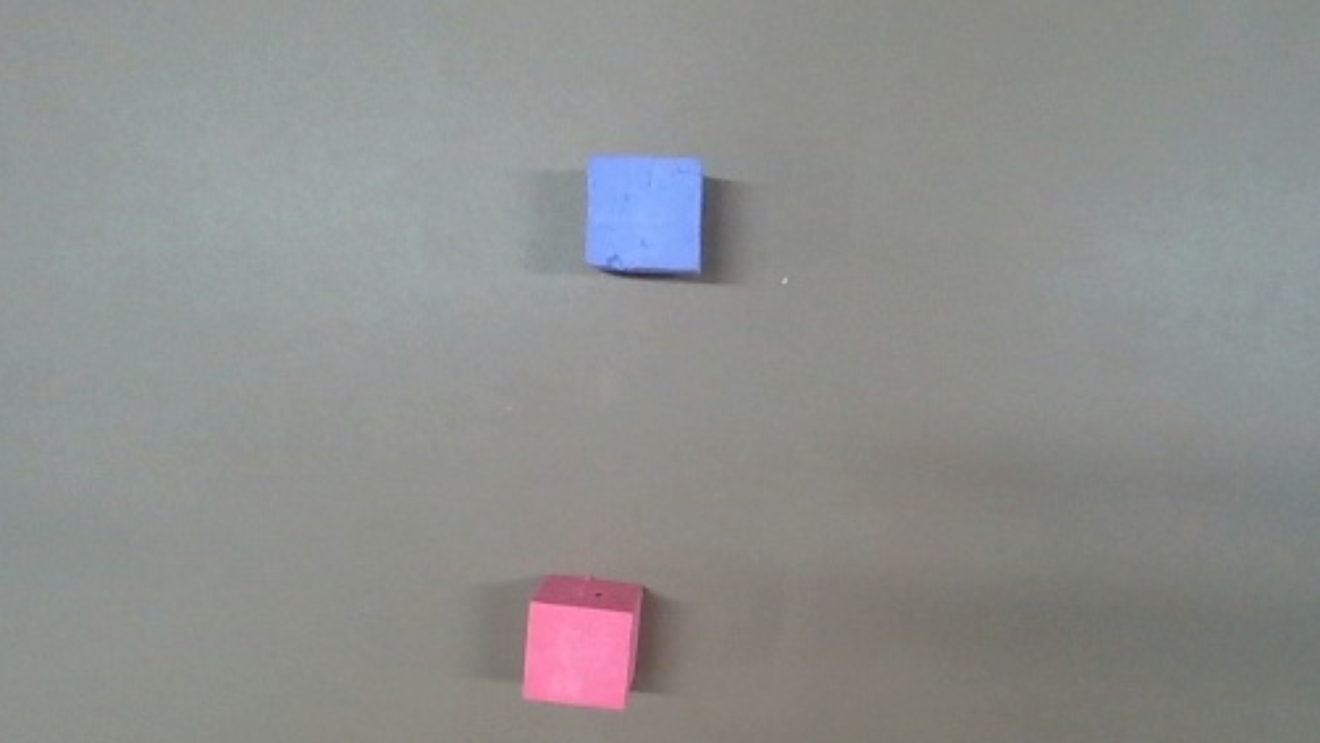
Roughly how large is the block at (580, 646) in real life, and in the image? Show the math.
Physical size ≈ 7.7 cm
Endpoints: (573, 705), (589, 577)
Size in the image = √((589 - 573)² + (705 - 577)²) = 129 px
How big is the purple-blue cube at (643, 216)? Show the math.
Physical size ≈ 6.0 cm
Endpoints: (642, 270), (646, 157)
Size in the image = √((646 - 642)² + (270 - 157)²) = 113 px
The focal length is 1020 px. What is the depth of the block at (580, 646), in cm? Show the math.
Distance = focal length · physical size / size in the image = 1020 · 7.7 / 129 = 60.9 cm
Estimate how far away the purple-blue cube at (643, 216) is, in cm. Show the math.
Distance = focal length · physical size / size in the image = 1020 · 6.0 / 113 = 54.2 cm
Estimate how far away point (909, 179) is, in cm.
60.0
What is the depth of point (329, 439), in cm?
62.1
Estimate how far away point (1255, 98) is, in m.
0.594
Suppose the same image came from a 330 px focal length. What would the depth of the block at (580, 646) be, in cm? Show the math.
Distance = focal length · physical size / size in the image = 330 · 7.7 / 129 = 19.7 cm
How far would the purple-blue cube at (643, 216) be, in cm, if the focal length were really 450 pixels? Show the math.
Distance = focal length · physical size / size in the image = 450 · 6.0 / 113 = 23.9 cm
